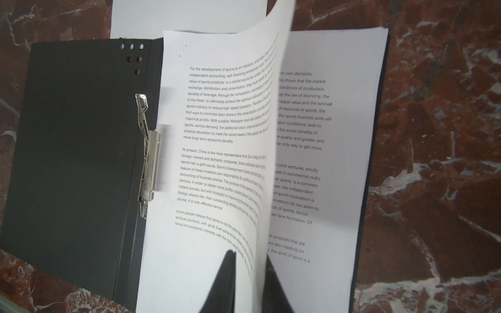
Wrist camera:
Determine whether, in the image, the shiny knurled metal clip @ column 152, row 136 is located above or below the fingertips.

Above

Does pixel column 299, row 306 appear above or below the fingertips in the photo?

Below

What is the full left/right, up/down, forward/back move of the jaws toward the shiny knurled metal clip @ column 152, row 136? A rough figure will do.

Left 9 centimeters / up 2 centimeters / forward 11 centimeters

